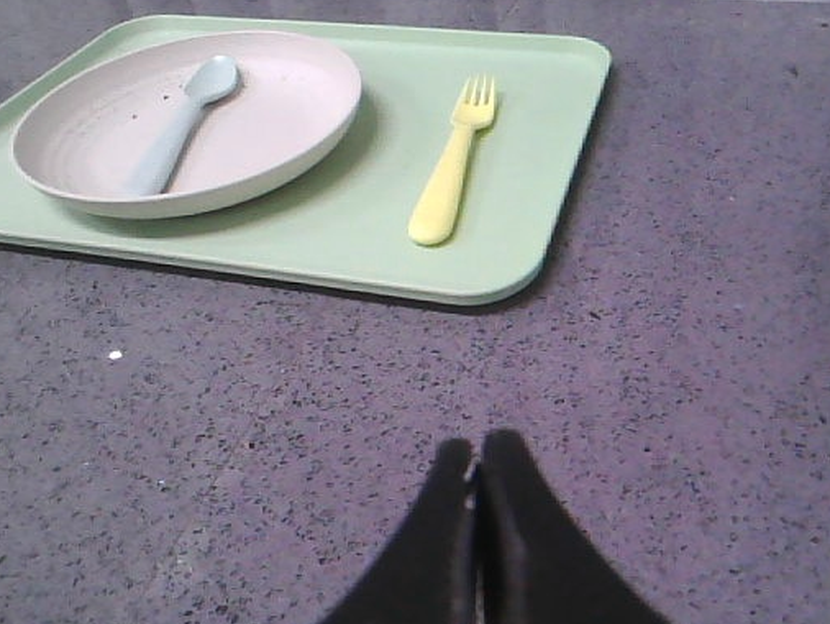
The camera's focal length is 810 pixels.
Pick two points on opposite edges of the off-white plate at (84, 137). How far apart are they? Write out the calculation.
Real size ≈ 18.8 cm
Edge pixels: (17, 164), (360, 89)
Size in the image = √((360 - 17)² + (164 - 89)²) = 351 px
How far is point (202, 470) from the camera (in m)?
0.306
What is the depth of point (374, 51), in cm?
56.8
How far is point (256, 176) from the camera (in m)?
0.404
